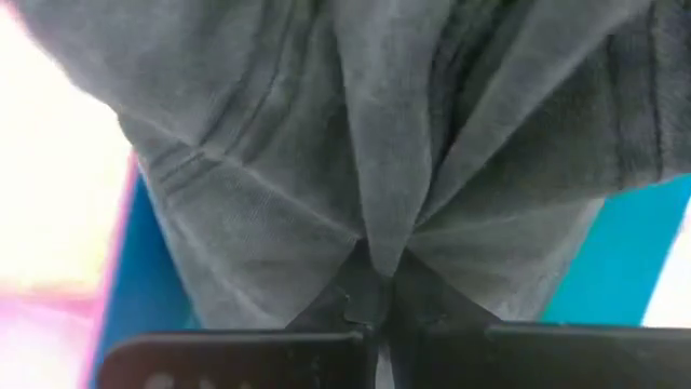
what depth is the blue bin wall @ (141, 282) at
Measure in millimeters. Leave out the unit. 141
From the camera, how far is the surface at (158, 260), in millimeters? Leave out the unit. 145
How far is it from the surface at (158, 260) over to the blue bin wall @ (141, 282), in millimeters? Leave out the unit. 10
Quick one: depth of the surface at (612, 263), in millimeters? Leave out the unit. 131
